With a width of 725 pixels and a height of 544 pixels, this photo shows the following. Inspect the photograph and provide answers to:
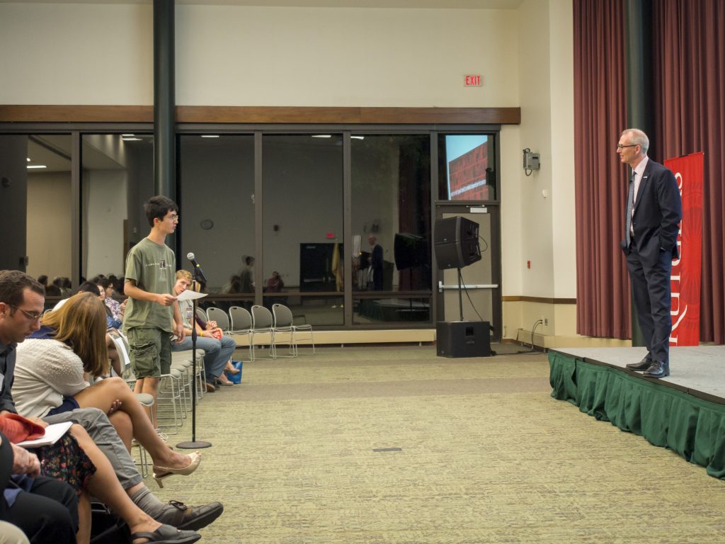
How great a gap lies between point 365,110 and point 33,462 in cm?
888

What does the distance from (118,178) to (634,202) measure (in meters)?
7.86

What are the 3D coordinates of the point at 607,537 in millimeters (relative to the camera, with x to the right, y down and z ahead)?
(883, 954, 2732)

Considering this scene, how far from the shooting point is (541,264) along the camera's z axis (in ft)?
32.3

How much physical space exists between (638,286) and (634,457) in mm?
1180

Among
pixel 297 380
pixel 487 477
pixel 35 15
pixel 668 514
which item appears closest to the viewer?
pixel 668 514

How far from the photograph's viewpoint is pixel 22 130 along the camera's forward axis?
1021 centimetres

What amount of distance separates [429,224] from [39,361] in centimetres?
837

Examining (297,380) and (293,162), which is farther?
(293,162)

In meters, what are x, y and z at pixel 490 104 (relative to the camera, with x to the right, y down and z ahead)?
(1.80, -2.36, 10.72)

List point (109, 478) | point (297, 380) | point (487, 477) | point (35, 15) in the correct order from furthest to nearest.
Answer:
point (35, 15) → point (297, 380) → point (487, 477) → point (109, 478)

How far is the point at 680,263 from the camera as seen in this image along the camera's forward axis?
20.9 feet

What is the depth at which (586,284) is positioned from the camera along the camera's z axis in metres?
8.85

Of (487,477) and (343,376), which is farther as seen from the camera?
(343,376)

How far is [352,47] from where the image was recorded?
34.6ft

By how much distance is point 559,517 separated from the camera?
2.97m

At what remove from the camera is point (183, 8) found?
10.3 meters

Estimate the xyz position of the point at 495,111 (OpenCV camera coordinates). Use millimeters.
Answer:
(1866, -2242, 10617)

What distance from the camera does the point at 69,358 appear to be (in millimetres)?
2770

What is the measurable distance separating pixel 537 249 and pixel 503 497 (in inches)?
280

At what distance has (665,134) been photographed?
714 centimetres

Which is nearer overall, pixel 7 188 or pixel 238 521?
pixel 238 521

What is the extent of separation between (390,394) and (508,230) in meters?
5.18
